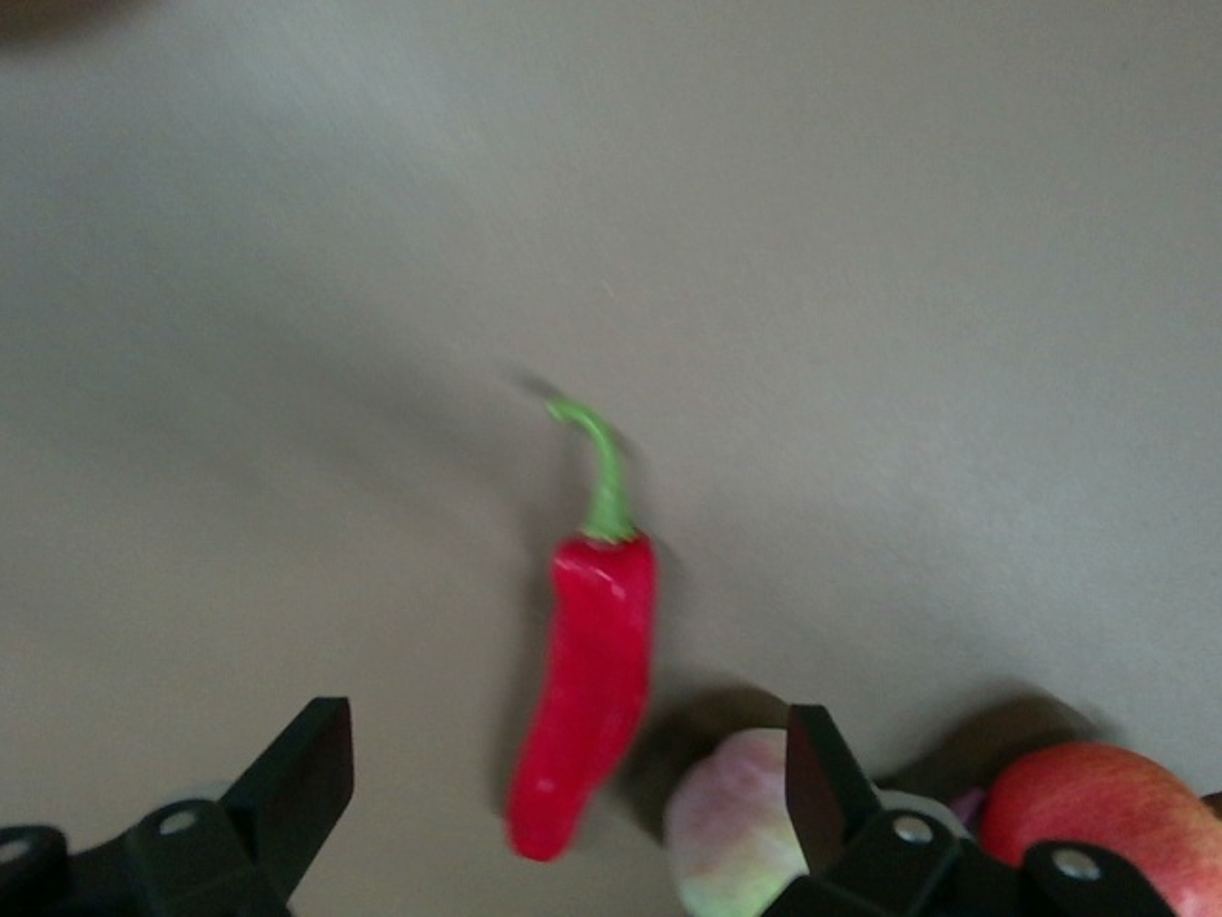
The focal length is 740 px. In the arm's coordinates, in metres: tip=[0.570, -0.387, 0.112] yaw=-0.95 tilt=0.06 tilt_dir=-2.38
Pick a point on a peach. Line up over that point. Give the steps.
Peach: pixel (734, 843)
Going straight down, the gripper lands at: (583, 622)
Offset right in the picture ≈ 0.047 m
Offset up in the picture ≈ -0.067 m
Picture right, in the arm's axes = (cos(yaw), sin(yaw)) = (cos(-0.95), sin(-0.95)) = (0.582, -0.813)
Picture up, in the arm's axes = (-sin(yaw), cos(yaw)) = (0.813, 0.582)
Move = offset right * picture right + offset up * picture up = 0.047 * (0.582, -0.813) + (-0.067) * (0.813, 0.582) = (-0.027, -0.077) m
Goal = tip + move = (0.570, -0.387) + (-0.027, -0.077) = (0.543, -0.464) m
Length of the move = sqrt((-0.027)^2 + (-0.077)^2) = 0.082 m
Lined up before the move (within 0.02 m)? 0.082 >= 0.02, so no
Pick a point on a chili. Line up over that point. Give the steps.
Chili: pixel (590, 698)
Going straight down, the gripper lands at: (583, 622)
Offset right in the picture ≈ 0.002 m
Offset up in the picture ≈ -0.028 m
Picture right, in the arm's axes = (cos(yaw), sin(yaw)) = (cos(-0.95), sin(-0.95)) = (0.582, -0.813)
Picture up, in the arm's axes = (-sin(yaw), cos(yaw)) = (0.813, 0.582)
Move = offset right * picture right + offset up * picture up = 0.002 * (0.582, -0.813) + (-0.028) * (0.813, 0.582) = (-0.022, -0.018) m
Goal = tip + move = (0.570, -0.387) + (-0.022, -0.018) = (0.548, -0.405) m
Length of the move = sqrt((-0.022)^2 + (-0.018)^2) = 0.028 m
Lined up before the move (within 0.02 m)? 0.028 >= 0.02, so no
